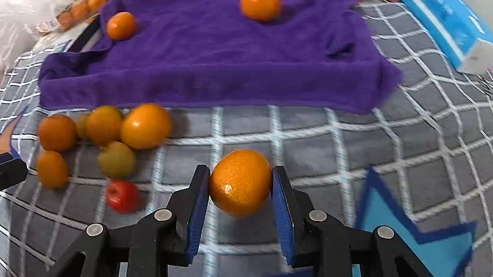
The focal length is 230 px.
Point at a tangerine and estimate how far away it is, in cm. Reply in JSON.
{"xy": [241, 177], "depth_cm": 10.1}
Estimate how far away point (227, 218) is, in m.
0.13
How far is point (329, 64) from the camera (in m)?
0.14
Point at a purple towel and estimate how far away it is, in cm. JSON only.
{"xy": [193, 51], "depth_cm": 22.0}
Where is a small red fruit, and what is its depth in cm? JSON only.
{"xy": [123, 199], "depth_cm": 12.4}
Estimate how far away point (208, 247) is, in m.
0.12
